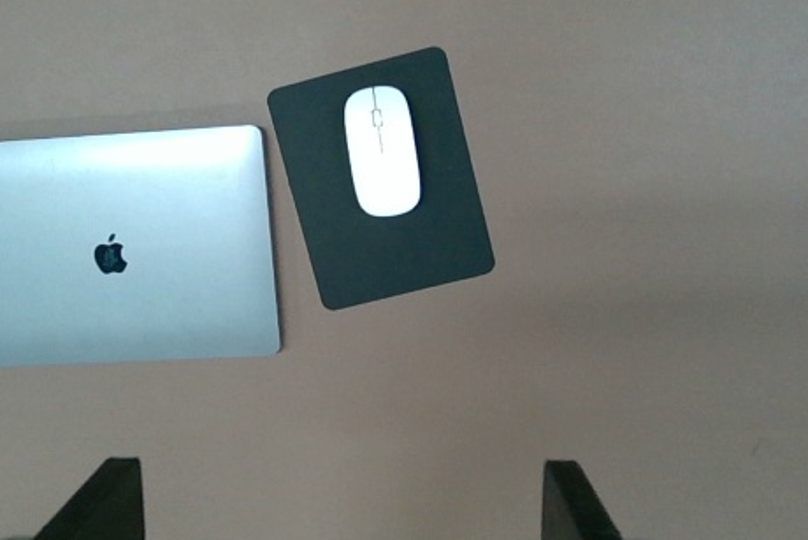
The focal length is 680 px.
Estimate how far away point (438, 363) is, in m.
0.641
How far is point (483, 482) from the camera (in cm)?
65.7
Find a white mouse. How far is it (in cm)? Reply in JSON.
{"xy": [376, 115], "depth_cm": 58.8}
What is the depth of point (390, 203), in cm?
60.2
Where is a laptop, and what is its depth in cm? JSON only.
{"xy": [104, 248], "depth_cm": 62.6}
